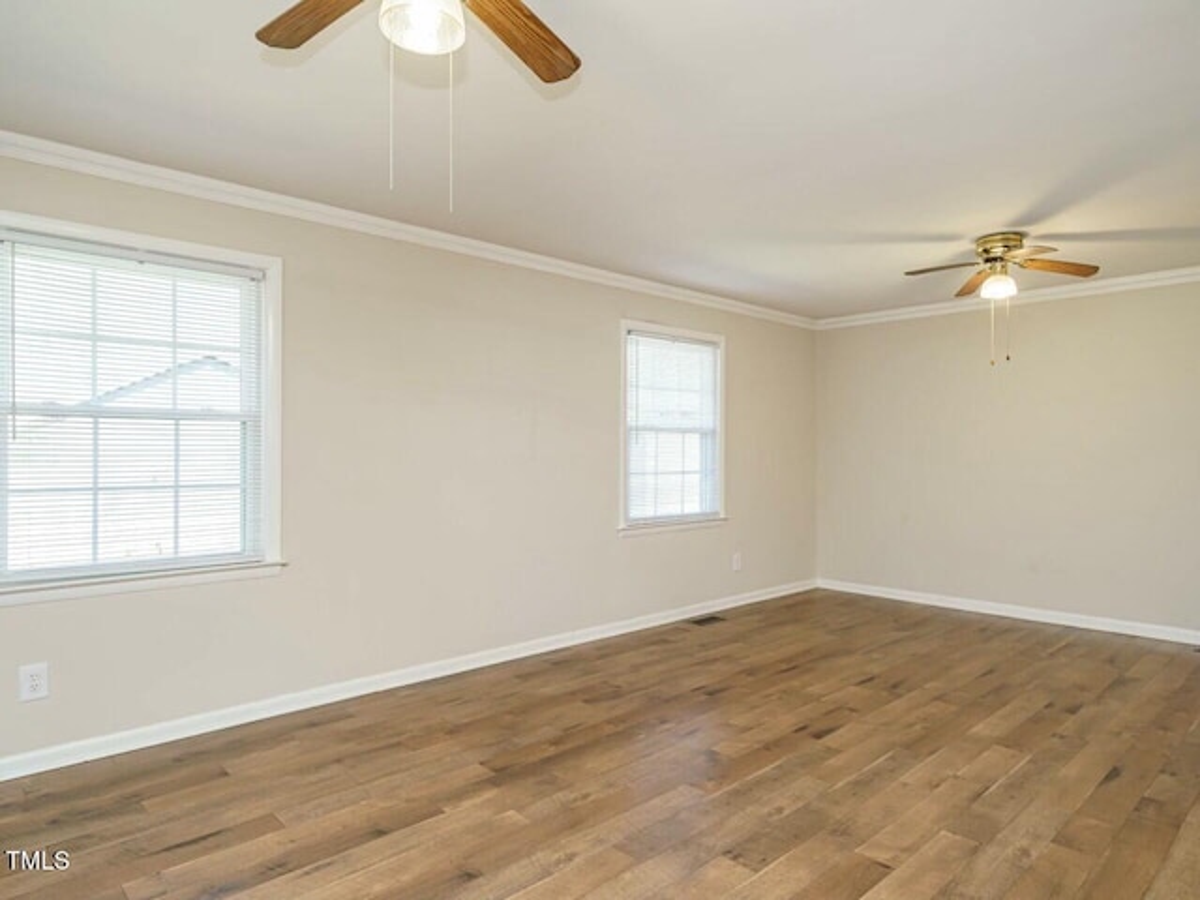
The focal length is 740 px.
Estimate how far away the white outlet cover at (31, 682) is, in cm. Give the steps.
Opposite edges: (33, 663), (33, 700)
Real span ≈ 14.7 cm
Span in pixels = 700 − 663 = 37 px
Depth = focal length × real span ÷ span in pixels = 740 × 14.7 ÷ 37 = 294.0 cm
